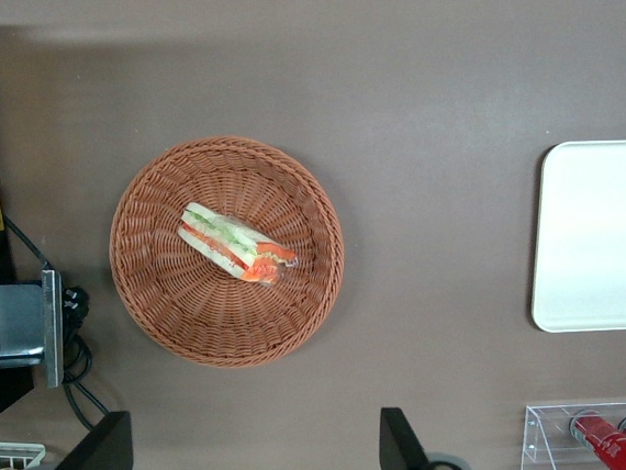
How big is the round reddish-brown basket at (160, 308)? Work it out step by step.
Real size ~ 29.1 cm
Edge pixels: (110, 252), (344, 252)
Size in pixels = 344 - 110 = 234 px
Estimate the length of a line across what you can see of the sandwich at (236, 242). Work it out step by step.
Real size ~ 5.3 cm
Edge pixels: (223, 268), (245, 227)
Size in pixels = sqrt((245 - 223)**2 + (268 - 227)**2) = 47 px
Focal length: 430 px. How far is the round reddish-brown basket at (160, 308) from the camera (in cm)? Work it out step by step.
Depth = focal length * real size / size in pixels = 430 * 29.1 / 234 = 53.5 cm
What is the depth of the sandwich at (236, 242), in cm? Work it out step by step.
Depth = focal length * real size / size in pixels = 430 * 5.3 / 47 = 48.5 cm
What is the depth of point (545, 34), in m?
0.540
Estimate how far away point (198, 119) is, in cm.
55.1
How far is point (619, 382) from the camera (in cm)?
63.5
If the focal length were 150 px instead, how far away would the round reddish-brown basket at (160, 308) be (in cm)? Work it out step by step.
Depth = focal length * real size / size in pixels = 150 * 29.1 / 234 = 18.7 cm
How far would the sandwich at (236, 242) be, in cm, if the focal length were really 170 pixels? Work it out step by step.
Depth = focal length * real size / size in pixels = 170 * 5.3 / 47 = 19.2 cm
